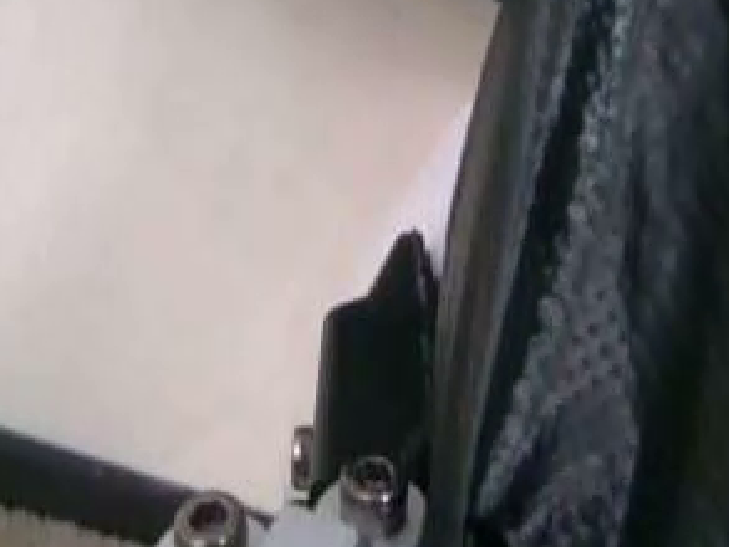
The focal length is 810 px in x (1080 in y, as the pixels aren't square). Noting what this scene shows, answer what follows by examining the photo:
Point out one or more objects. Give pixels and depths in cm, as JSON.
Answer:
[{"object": "bag", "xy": [670, 309], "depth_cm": 8.3}]

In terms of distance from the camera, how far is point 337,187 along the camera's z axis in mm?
455

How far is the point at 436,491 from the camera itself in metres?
0.090

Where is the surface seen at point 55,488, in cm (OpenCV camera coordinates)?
(-21.1, 11.1, 54.9)

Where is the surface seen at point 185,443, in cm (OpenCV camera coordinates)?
(-12.3, 8.8, 55.5)

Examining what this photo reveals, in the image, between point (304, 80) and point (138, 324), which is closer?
point (304, 80)

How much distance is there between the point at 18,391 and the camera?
50.4 cm

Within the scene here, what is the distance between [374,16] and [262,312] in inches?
6.46

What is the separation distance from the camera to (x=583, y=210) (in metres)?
0.084

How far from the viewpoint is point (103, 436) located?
53.9 cm

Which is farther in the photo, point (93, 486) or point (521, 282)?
point (93, 486)

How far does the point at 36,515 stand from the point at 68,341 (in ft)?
0.419

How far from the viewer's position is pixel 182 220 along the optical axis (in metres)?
0.451

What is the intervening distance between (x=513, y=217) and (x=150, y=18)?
33.3cm

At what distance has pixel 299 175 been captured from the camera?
0.447m

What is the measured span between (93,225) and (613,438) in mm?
404

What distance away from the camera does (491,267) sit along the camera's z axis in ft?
0.279

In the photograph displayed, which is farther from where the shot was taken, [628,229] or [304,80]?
[304,80]
